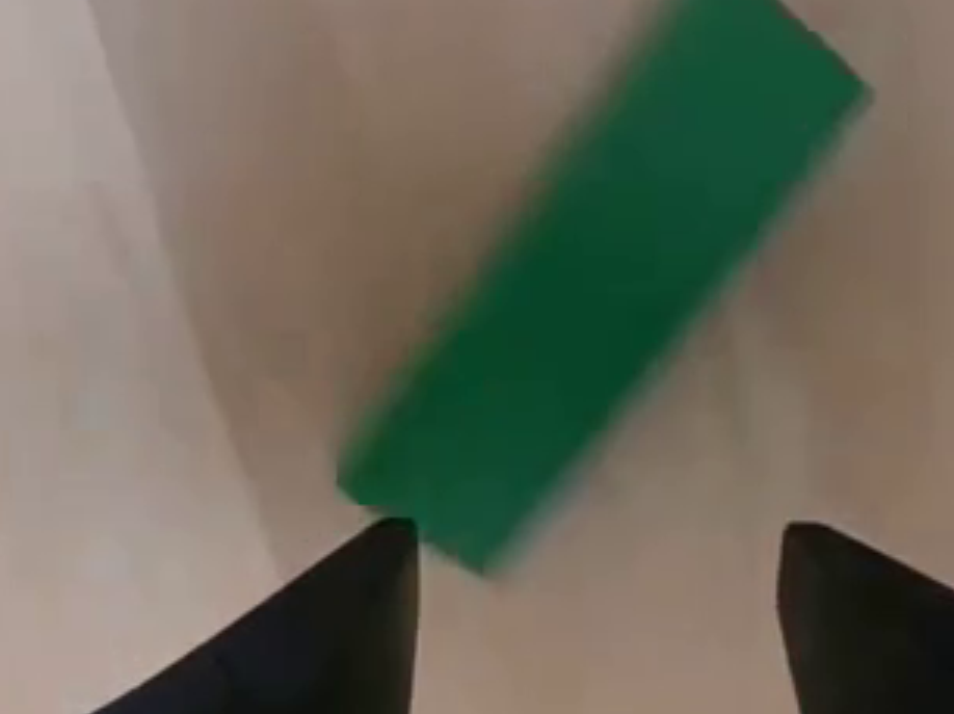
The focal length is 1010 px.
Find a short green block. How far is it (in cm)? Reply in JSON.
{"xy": [684, 160], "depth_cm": 11.8}
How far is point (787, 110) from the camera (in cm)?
11.9
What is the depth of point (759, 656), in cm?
15.1
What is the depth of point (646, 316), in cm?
12.3
